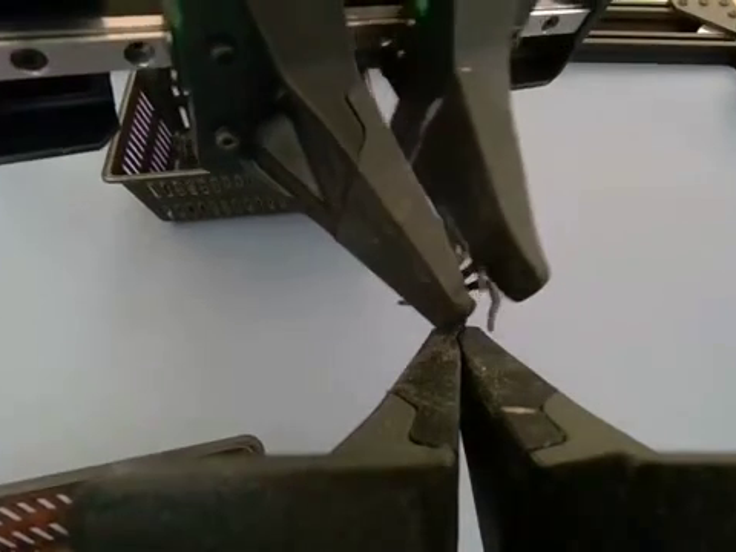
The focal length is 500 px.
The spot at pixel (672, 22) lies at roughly 17.3 in from the camera.
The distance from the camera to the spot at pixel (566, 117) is 15.0 in.
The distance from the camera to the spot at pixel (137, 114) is 12.5 in.
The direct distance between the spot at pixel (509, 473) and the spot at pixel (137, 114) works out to 12.8 in.
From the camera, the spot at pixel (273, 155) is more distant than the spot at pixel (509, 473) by 2.3 in.
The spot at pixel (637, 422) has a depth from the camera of 9.7 in.
